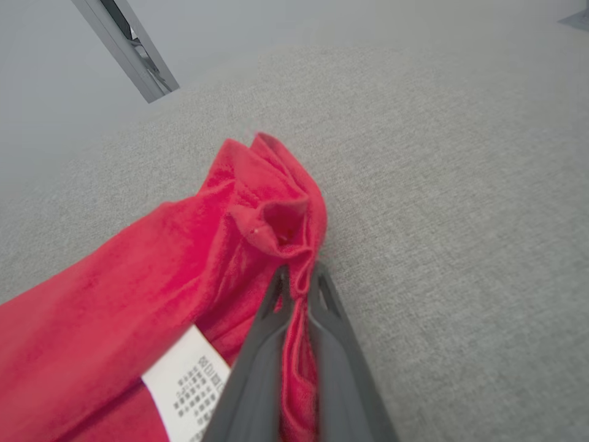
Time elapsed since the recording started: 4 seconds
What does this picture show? A gripper's two dark fingers pinch a bunched-up piece of red fabric with a white tag, over a plain grey surface.
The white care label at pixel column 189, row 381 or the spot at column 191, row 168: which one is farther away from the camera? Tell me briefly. Looks like the spot at column 191, row 168.
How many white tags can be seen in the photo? One
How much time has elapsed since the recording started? 4 seconds
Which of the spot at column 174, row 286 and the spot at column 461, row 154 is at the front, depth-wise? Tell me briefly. Going with the spot at column 174, row 286.
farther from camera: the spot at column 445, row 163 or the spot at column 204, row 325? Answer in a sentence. The spot at column 445, row 163 lies farther out.
